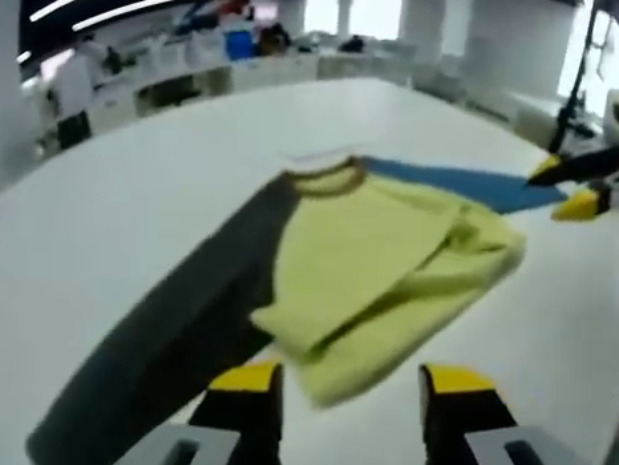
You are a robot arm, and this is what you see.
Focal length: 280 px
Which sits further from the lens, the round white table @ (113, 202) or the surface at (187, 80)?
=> surface at (187, 80)
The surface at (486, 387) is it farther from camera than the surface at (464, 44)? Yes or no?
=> no
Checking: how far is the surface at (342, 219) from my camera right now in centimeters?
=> 33
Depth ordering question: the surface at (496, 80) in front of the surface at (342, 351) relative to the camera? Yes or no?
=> no
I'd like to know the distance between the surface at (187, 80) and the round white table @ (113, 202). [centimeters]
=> 286
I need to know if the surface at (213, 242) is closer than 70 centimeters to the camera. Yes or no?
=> yes
